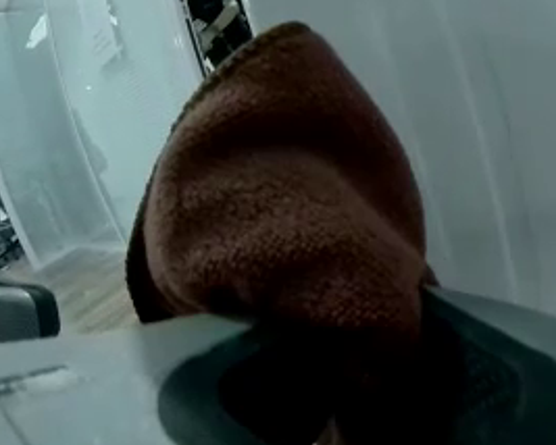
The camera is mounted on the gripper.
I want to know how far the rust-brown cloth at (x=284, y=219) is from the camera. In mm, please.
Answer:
Looks like 76 millimetres.
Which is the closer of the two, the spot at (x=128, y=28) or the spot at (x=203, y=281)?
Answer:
Pretty sure it's the spot at (x=203, y=281).
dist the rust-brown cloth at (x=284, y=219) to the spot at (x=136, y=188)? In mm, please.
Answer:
Approximately 1823 millimetres.
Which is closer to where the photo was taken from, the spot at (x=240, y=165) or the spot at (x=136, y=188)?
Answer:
That's the spot at (x=240, y=165).
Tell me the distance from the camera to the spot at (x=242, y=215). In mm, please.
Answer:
Looks like 79 millimetres.
